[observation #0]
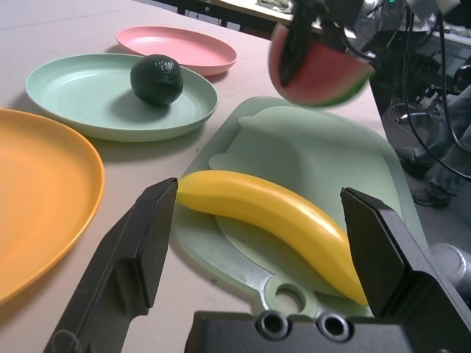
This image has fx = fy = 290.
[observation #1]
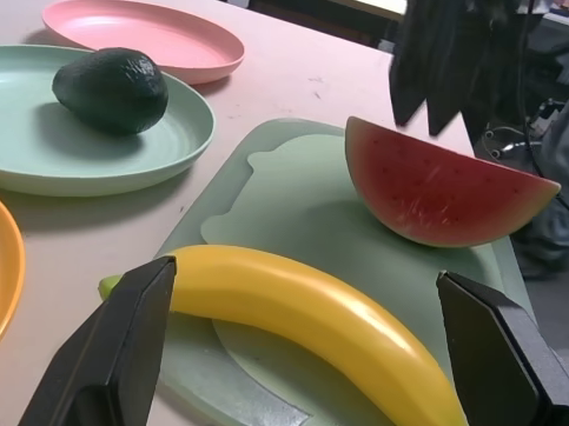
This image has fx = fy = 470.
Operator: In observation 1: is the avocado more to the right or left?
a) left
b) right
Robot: a
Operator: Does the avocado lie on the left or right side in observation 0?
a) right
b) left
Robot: b
